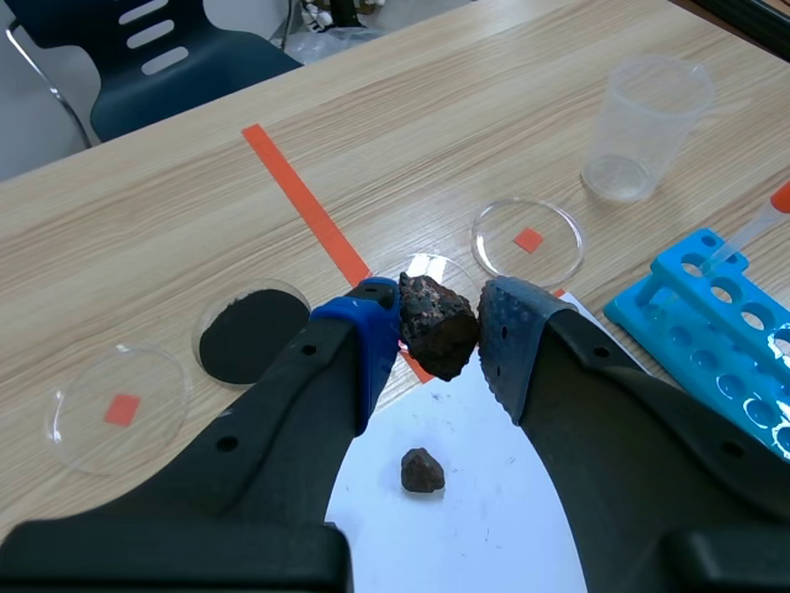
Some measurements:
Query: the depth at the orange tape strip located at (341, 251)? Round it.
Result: 40 cm
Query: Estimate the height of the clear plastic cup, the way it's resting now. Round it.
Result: 9 cm
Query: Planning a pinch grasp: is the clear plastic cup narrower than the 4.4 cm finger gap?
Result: nope
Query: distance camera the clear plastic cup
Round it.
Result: 40 cm
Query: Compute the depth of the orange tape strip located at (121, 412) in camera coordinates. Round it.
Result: 33 cm
